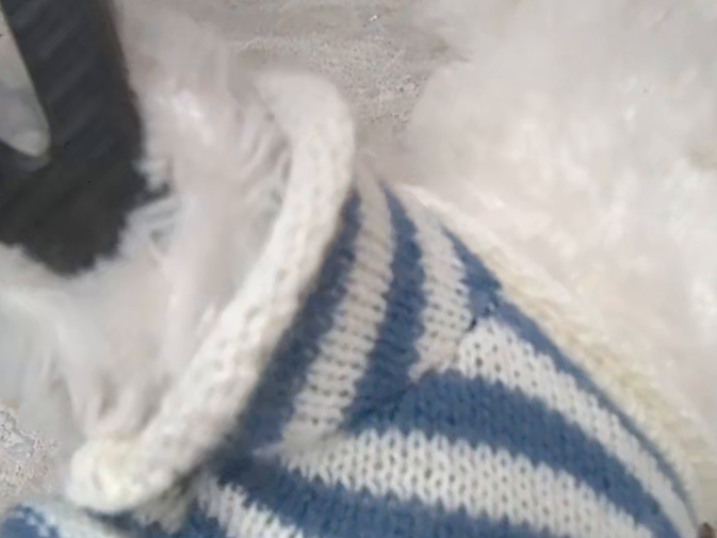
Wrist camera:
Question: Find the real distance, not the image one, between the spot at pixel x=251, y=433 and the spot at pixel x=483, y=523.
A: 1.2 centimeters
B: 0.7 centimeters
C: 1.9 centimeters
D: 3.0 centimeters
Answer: D

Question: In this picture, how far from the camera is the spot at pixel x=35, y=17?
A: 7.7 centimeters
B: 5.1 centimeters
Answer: A

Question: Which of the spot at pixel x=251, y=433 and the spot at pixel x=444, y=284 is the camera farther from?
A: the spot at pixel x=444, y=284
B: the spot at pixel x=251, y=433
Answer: A

